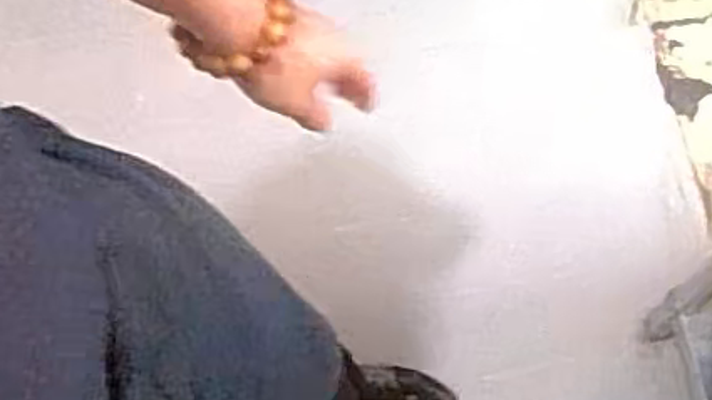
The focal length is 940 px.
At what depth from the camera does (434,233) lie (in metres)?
1.616

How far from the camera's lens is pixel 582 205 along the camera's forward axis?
5.221 ft

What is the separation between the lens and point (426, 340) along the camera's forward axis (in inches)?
61.07

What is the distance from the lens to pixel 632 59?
1.696 meters

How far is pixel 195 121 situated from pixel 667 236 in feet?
2.766

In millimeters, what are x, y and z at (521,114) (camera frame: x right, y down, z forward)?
(303, -154, 1678)

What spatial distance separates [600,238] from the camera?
61.12 inches

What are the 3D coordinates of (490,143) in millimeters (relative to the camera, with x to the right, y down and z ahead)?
(242, -101, 1659)

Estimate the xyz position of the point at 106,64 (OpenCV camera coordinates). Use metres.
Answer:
(-0.420, -0.232, 1.707)

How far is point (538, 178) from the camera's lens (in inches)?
64.00

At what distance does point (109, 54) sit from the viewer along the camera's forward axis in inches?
67.24

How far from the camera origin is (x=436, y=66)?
1.717 meters

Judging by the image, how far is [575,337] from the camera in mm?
1496
